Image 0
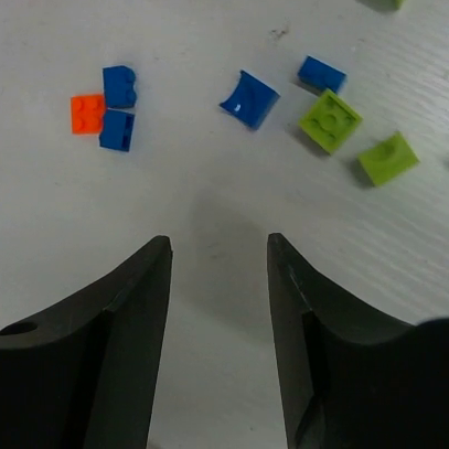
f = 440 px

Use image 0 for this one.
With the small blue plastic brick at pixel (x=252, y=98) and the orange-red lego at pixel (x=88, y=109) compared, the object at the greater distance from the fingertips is the orange-red lego.
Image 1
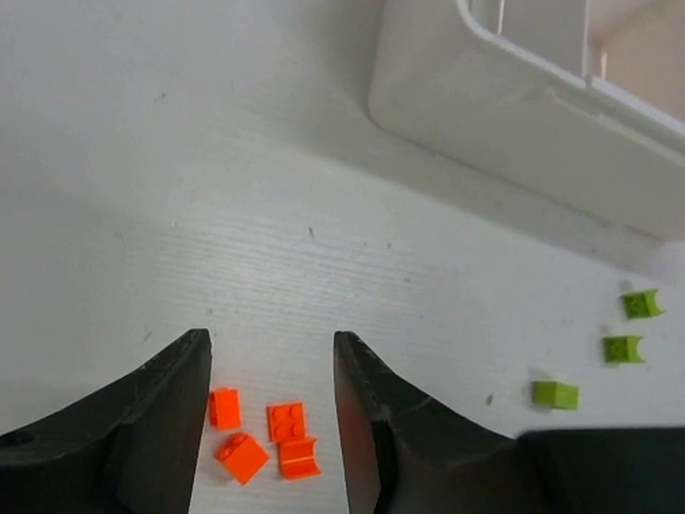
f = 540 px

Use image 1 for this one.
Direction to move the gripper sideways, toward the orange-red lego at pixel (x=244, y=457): left.
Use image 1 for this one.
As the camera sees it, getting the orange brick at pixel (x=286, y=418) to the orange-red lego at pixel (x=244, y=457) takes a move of 17 millimeters to the left, 10 millimeters down and 22 millimeters back.
